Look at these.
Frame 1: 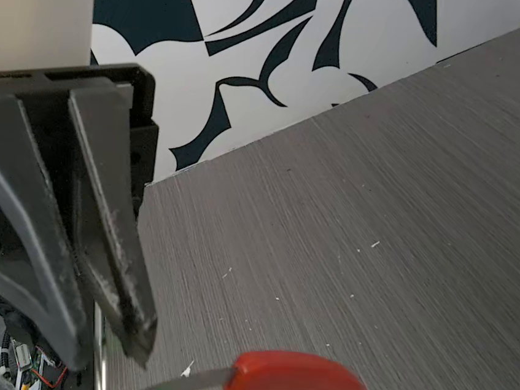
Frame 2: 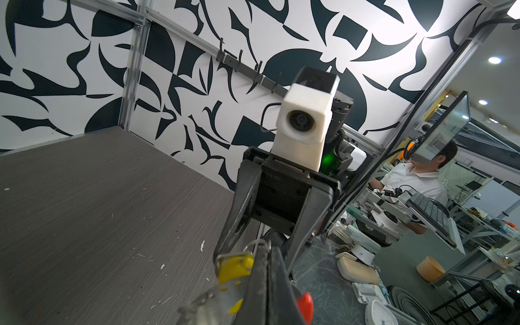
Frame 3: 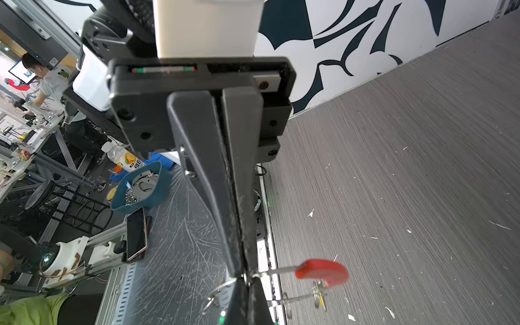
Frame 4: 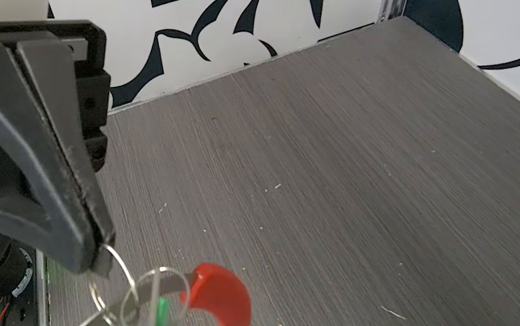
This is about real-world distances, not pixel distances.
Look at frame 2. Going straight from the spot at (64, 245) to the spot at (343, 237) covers 91 centimetres.
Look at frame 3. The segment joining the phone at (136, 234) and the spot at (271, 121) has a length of 70 centimetres.
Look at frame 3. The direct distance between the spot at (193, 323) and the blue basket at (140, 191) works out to 50 centimetres.
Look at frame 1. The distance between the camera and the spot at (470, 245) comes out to 51 centimetres.
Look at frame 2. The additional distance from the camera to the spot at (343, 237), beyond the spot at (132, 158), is 16 centimetres.
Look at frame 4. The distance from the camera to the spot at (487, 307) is 50 centimetres.
